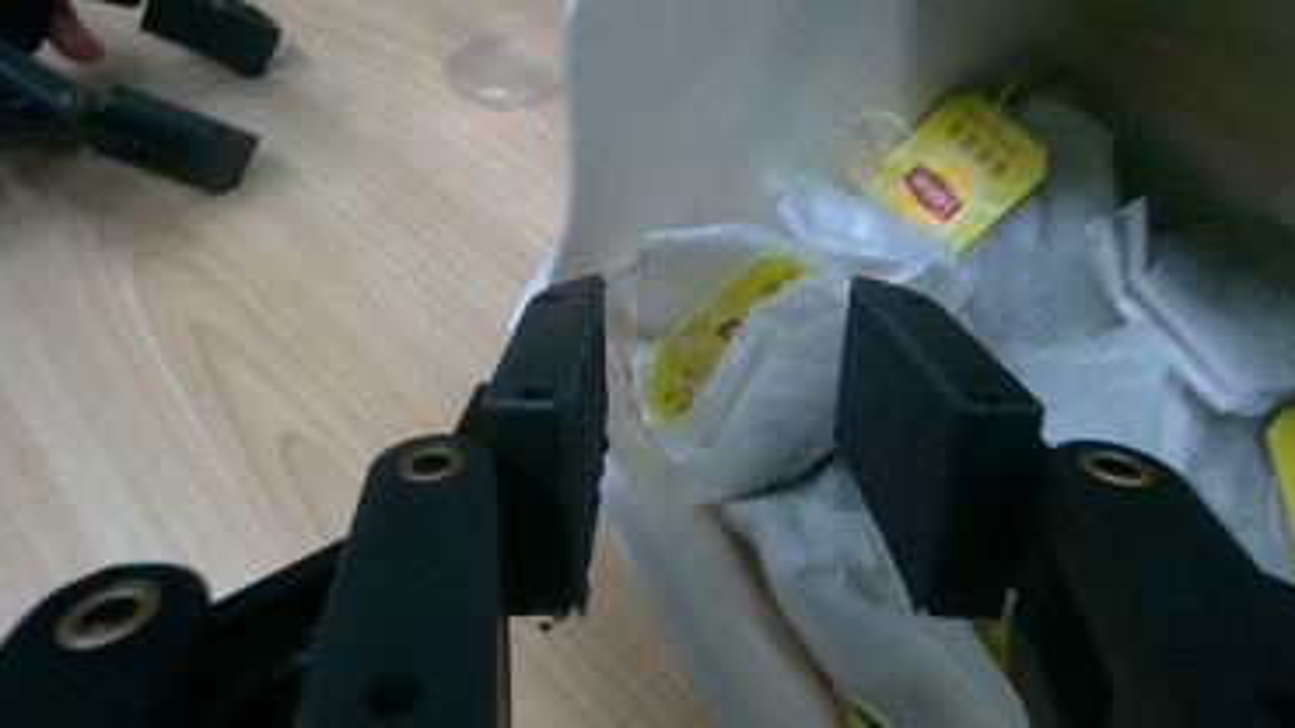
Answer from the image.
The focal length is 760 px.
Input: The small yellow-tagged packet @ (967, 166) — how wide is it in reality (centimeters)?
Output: 2.8 centimeters
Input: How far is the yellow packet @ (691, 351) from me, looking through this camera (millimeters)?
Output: 145 millimeters
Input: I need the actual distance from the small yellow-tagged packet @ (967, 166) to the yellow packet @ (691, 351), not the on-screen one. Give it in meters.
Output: 0.066 meters
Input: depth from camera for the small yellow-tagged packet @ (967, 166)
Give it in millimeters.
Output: 150 millimeters
